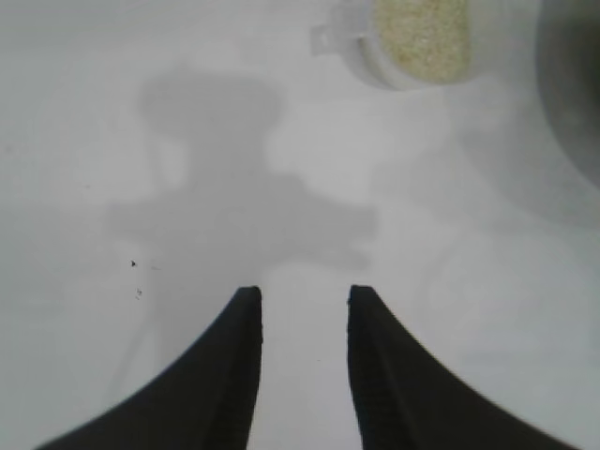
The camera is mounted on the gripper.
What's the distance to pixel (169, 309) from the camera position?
about 324 mm
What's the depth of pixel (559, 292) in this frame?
about 328 mm
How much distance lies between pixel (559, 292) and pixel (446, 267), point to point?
about 79 mm
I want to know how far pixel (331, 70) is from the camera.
about 301 mm
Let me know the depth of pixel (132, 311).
about 323 mm
